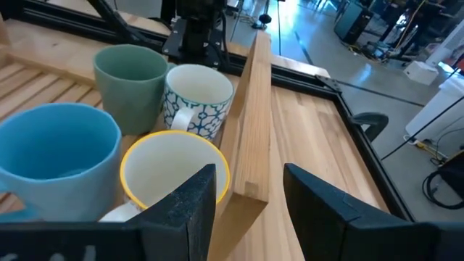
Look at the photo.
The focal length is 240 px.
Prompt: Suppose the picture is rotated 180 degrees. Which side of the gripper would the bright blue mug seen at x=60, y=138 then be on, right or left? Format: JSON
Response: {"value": "right"}

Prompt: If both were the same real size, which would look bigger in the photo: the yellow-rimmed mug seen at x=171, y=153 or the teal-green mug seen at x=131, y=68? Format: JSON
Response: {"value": "the yellow-rimmed mug"}

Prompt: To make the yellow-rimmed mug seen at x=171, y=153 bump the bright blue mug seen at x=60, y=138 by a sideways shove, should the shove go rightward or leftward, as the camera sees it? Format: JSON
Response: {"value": "leftward"}

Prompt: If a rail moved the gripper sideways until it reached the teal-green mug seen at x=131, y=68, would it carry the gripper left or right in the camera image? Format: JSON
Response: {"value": "left"}

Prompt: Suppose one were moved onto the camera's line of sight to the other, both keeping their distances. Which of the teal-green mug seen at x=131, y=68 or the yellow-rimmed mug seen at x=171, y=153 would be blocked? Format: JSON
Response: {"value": "the teal-green mug"}

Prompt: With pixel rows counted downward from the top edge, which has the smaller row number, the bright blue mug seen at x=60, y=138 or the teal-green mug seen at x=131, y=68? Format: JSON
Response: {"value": "the teal-green mug"}

